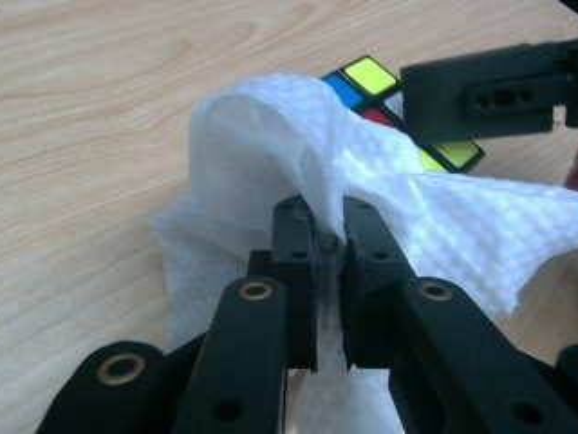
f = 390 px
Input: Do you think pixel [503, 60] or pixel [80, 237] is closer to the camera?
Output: Pixel [503, 60].
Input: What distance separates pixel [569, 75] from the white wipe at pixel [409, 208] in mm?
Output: Approx. 56 mm.
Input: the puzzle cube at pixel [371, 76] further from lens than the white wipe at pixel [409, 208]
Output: Yes.
